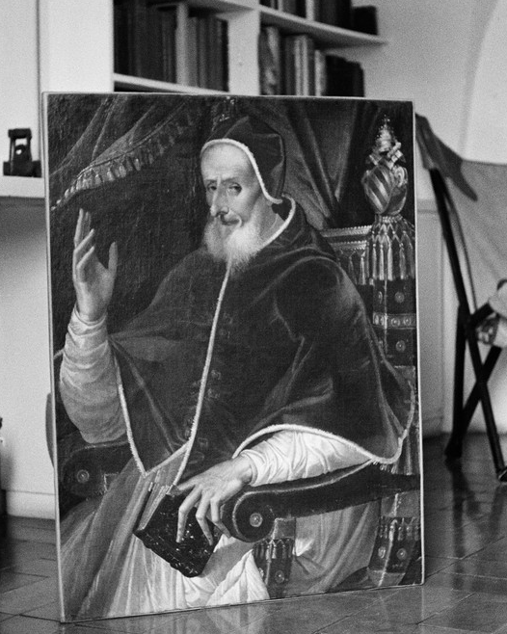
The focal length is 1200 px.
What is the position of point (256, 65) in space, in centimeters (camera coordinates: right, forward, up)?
(1, 423, 89)

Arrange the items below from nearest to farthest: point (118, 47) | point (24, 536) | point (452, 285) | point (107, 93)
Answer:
point (107, 93), point (24, 536), point (118, 47), point (452, 285)

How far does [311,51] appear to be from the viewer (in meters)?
4.67

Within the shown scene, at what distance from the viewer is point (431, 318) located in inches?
184

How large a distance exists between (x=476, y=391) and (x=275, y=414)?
76.1 inches

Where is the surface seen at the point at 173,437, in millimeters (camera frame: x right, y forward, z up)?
(-153, 2293, -233)

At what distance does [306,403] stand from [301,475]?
0.47ft

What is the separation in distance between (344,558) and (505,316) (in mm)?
1588

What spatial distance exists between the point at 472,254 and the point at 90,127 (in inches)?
86.3

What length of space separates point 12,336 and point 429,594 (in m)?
1.45

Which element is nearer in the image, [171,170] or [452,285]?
[171,170]

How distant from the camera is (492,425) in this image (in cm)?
391

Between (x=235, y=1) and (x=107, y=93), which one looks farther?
(x=235, y=1)

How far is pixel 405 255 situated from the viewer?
8.08ft

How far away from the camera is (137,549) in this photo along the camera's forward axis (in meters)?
2.28

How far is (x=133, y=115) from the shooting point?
226cm

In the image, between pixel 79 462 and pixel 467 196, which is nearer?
pixel 79 462

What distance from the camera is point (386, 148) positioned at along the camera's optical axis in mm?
2438

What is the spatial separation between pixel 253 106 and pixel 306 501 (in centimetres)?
79

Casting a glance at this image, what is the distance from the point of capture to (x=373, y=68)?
4953 millimetres

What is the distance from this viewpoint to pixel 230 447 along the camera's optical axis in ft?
7.62

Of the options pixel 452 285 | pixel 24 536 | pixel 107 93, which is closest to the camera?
pixel 107 93

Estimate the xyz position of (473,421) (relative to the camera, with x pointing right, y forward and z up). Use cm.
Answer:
(87, 475, -42)
